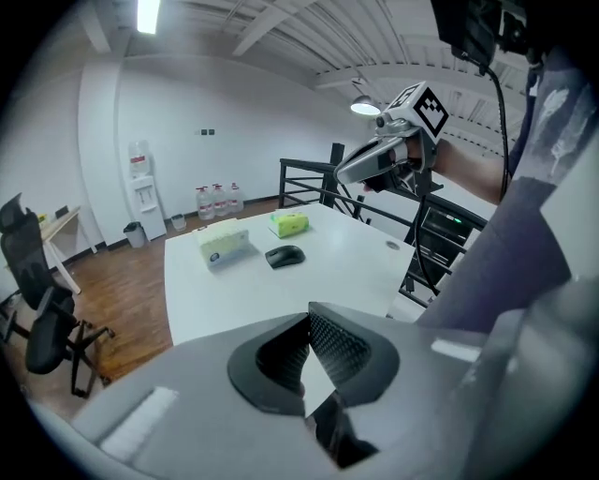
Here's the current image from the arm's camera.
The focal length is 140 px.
[request] What is the depth value of the surface at x=283, y=172 in m? Number only.
[reply] 1.57
[request] distance camera the surface at x=189, y=223
Measure in m. Number only.
[reply] 1.96
[request] Depth of the surface at x=257, y=163 from the viewer in m? Number only.
[reply] 2.48
[request] I need to know: is the surface at x=299, y=164 over 2 meters from the camera? Write 1 for yes and 0 for no.
[reply] 0
[request] Tell me the distance from the camera to the surface at x=266, y=119. Measure in m. Number only.
[reply] 2.16
